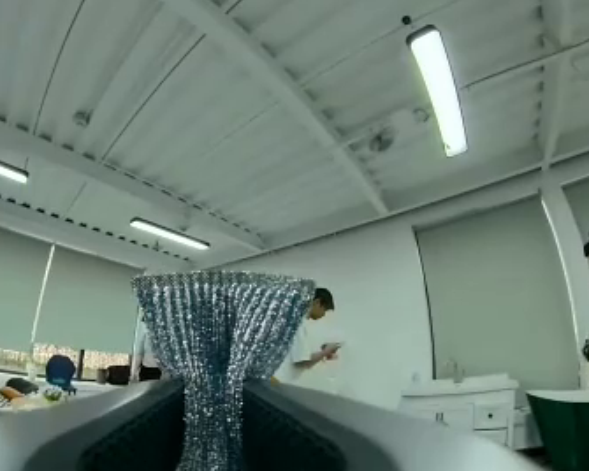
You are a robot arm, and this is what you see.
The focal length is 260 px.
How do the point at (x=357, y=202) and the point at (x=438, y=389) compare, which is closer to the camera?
The point at (x=438, y=389).
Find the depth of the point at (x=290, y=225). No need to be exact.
385 centimeters.
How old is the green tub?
I can't tell the tub's age from this photo.
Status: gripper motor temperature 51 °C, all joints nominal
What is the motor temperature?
The gripper motor temperature is 51 °C.
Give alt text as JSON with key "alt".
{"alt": "A gripper holds a glittery silver-blue item in a white room, with a person standing behind it."}
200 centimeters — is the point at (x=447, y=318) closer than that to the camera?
No.
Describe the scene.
A gripper holds a shiny, pinched silver-blue item in a bright room with a white corrugated ceiling and long lights. Behind it, a dark-haired person in a white top looks down toward their hands. A white vanity with a faucet and part of a dark green tub are on the right, and there is some clutter on the left.
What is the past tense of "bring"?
The past tense of "bring" is "brought".
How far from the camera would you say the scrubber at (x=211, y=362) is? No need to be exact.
9 centimeters.
